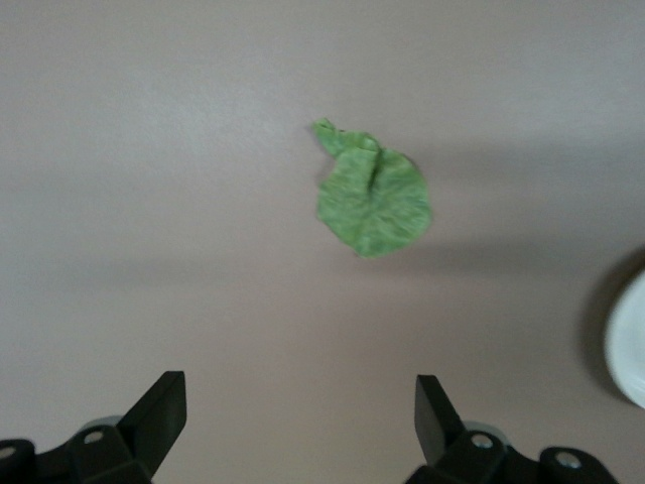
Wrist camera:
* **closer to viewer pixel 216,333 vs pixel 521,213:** pixel 521,213
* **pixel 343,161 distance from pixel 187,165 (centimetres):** 16
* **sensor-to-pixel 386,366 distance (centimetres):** 44
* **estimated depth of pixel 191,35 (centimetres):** 37
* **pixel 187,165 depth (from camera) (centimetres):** 40
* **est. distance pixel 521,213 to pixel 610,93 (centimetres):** 13
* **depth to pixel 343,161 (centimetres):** 38
